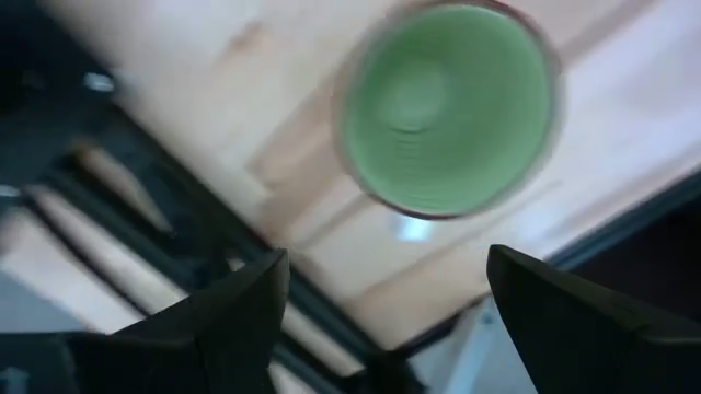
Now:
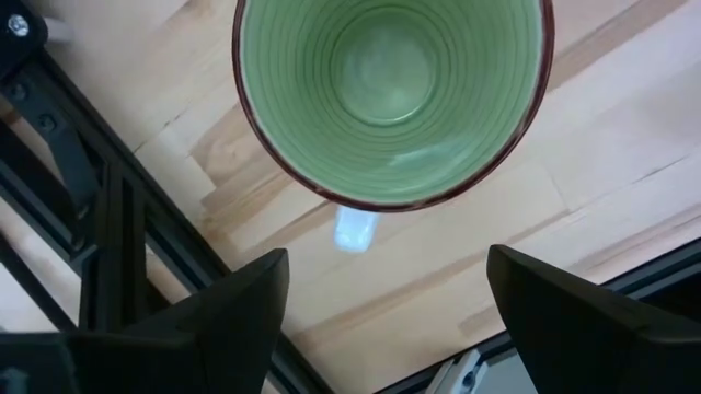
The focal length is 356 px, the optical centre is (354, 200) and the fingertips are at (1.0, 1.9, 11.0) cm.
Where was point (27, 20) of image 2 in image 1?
[110, 78]
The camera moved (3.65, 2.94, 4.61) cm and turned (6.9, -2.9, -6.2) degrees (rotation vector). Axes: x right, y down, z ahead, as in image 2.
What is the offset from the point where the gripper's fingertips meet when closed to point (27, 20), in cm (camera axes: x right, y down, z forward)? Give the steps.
In image 1: (110, 78)
Lens distortion: small
With the camera's turn undone = (110, 78) rotated by (-6.9, 2.9, 6.2) degrees = (155, 104)
Disparity in x = 155 − 27 = 128 px
Pixels from centre = 155 − 354 = -199 px
Depth = (focal length × move right − pixels from centre × move ahead) ÷ disparity = (356 × 3.65 − (-199) × 4.61) ÷ 128 = (1299.4 − (-917.39)) ÷ 128 = 2216.79 ÷ 128 = 17.3 cm
Right of the camera ≈ -16.0 cm
Down from the camera ≈ -8.9 cm
From the fingertips = (right, down, depth) − fingertips = (-16.0, -8.9, 17.3) − (1.0, 1.9, 11.0) = (-17.0, -10.8, 6.3) cm
If I closed now, would that point be between the fingertips? no
